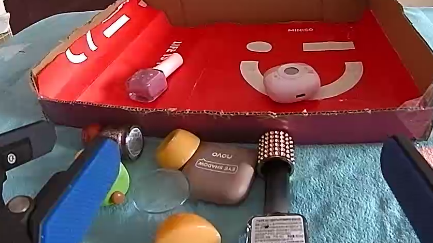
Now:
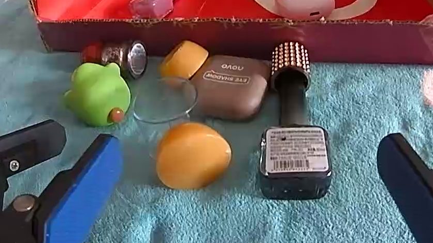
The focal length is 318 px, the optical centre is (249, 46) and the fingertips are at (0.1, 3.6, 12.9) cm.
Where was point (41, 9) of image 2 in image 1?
[41, 86]
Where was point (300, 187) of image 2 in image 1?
out of view
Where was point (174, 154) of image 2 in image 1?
[170, 241]
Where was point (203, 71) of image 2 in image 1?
[195, 159]
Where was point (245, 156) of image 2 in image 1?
[234, 238]
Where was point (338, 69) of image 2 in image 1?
[322, 151]
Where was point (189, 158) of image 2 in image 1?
out of view
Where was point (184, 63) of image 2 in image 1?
[177, 152]
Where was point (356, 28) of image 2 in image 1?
[336, 118]
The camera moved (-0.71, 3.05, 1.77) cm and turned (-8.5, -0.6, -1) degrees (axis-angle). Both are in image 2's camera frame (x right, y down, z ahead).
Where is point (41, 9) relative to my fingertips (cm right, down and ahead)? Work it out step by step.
Same point in image 1: (41, 86)
Lens distortion: too large to triangulate
Depth ≈ 25.1 cm
Right of the camera ≈ -19.5 cm
Down from the camera ≈ -3.5 cm
From the fingertips = (right, down, depth) - fingertips = (-19.5, -3.5, 25.1) - (0.1, 3.6, 12.9) = (-19.6, -7.1, 12.2) cm
Between the fingers? no
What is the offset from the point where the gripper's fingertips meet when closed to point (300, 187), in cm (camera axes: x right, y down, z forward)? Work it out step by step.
Same point in image 1: out of view, so can't triangulate
Depth ≈ 13.4 cm
Right of the camera ≈ 2.4 cm
Down from the camera ≈ 6.4 cm
From the fingertips = (right, down, depth) - fingertips = (2.4, 6.4, 13.4) - (0.1, 3.6, 12.9) = (2.3, 2.8, 0.5) cm
Between the fingers? no
